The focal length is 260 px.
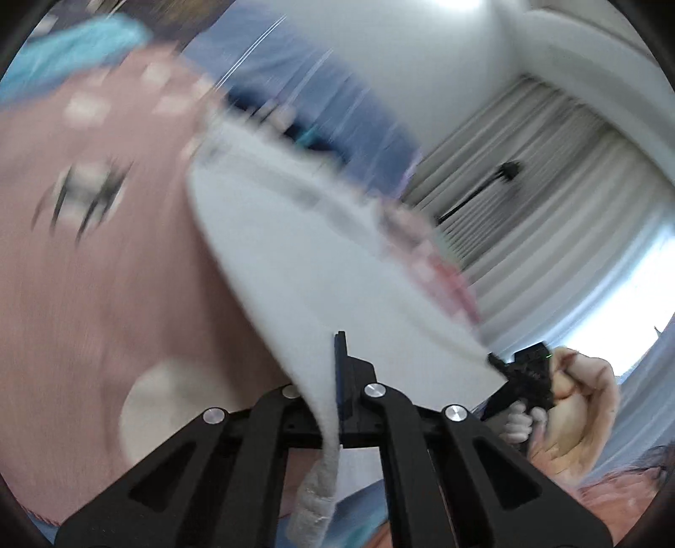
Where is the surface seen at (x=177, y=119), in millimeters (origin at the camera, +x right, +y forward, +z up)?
(-223, 271, 220)

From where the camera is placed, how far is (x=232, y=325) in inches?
6.05

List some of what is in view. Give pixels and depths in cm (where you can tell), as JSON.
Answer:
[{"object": "blue plaid pillow", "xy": [295, 84], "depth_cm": 93.2}, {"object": "pale grey garment", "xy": [320, 252]}, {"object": "pink bedspread", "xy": [105, 295]}]

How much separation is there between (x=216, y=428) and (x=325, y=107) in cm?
131.9

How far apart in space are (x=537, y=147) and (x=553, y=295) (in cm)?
99.7

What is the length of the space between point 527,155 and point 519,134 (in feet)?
0.747

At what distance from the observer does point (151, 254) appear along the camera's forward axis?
14.1cm

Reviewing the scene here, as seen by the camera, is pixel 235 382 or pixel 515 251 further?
pixel 515 251

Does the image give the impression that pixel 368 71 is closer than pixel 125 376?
No

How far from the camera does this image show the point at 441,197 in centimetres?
167.8

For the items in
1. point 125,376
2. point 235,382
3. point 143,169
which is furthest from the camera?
point 143,169

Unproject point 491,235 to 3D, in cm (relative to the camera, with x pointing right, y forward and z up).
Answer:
(96.4, 136.3, 23.6)

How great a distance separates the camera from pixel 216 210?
8.08 inches

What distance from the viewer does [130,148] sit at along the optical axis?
17.7 cm

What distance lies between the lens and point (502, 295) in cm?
128.9

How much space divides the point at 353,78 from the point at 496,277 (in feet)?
4.565

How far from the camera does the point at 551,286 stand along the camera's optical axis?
109.0 centimetres

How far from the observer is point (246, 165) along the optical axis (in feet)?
1.033
